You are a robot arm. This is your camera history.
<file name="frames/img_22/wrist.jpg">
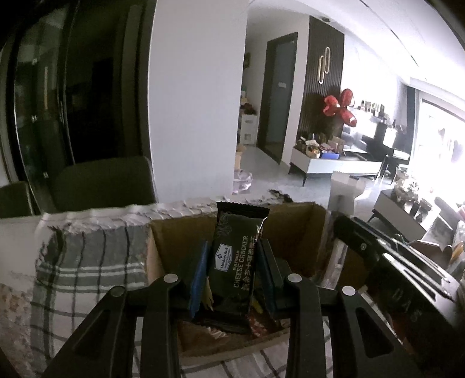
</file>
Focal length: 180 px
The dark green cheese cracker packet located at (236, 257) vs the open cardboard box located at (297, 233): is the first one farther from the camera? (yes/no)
no
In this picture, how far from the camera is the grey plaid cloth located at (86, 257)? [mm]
278
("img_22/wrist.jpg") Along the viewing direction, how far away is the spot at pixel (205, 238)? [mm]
219
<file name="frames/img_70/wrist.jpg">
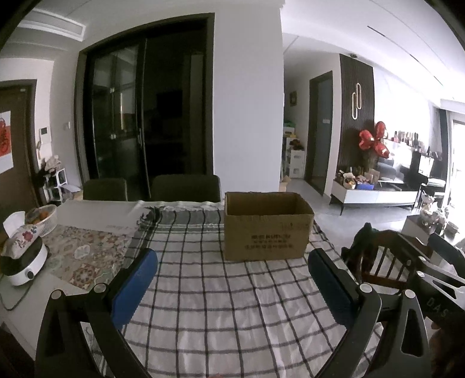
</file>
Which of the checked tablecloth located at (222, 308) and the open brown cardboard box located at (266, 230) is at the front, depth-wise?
checked tablecloth
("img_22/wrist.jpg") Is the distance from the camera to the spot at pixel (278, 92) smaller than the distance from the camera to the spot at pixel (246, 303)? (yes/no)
no
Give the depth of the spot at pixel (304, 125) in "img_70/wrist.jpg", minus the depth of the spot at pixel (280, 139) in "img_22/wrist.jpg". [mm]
718
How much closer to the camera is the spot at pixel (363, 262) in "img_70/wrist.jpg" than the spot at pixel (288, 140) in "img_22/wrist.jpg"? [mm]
1953
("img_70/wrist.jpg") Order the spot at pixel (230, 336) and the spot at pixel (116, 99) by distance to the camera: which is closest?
spot at pixel (230, 336)
